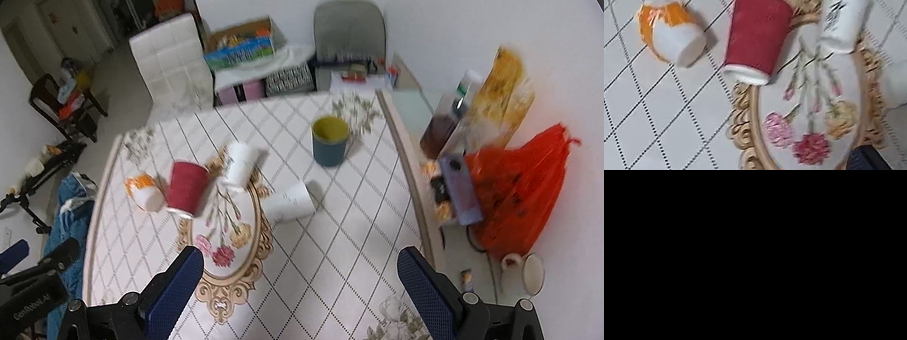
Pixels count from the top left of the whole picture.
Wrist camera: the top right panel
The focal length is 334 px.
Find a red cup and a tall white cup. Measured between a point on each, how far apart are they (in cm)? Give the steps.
Red cup: at (756, 32), depth ≈ 43.1 cm
Tall white cup: at (842, 15), depth ≈ 42.9 cm
Gap in the image plane ≈ 12.3 cm
Depth gap = 43.1 - 42.9 = 0.2 cm
Straight-line distance = √(gap in the image plane² + depth gap²) = √(12.3² + 0.2²) = 12.3 cm
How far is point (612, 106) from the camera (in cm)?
48.8
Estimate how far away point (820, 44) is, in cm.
46.5
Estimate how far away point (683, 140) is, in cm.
44.8
